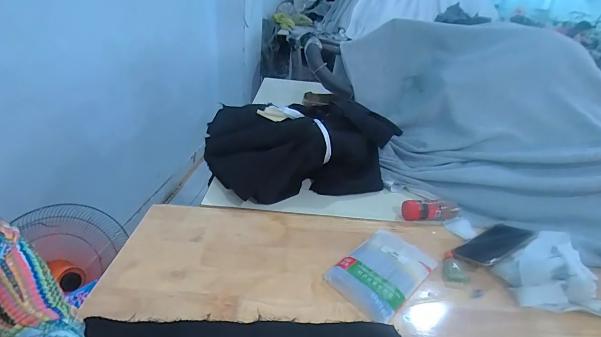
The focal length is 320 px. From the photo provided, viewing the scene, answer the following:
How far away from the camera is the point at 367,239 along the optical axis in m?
0.58

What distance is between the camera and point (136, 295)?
17.41 inches

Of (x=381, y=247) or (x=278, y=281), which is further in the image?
(x=381, y=247)

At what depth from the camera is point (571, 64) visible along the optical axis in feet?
2.45

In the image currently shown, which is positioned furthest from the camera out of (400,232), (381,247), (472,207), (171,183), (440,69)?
(171,183)

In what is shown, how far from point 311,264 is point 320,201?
19.9 centimetres

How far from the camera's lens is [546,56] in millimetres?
764

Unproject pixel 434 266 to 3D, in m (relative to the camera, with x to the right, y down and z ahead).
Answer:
(0.225, 0.165, 0.540)

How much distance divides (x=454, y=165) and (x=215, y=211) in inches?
21.20

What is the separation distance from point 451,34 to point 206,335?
854 millimetres

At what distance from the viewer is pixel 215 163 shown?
72.6 cm

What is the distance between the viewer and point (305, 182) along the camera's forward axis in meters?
0.76

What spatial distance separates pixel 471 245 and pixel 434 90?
440mm

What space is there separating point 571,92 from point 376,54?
476 mm

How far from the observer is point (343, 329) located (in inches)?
16.36

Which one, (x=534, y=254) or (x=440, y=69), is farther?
(x=440, y=69)

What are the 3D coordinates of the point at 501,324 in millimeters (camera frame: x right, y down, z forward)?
(286, 223, 458)

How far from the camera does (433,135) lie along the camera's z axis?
2.614ft

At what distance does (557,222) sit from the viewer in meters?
0.64

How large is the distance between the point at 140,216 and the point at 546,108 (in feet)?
5.31

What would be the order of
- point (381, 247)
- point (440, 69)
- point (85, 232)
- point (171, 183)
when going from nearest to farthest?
point (381, 247)
point (440, 69)
point (85, 232)
point (171, 183)

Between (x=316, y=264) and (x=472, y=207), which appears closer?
(x=316, y=264)

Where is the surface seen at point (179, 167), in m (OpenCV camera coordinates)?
(-0.718, -0.005, 1.918)
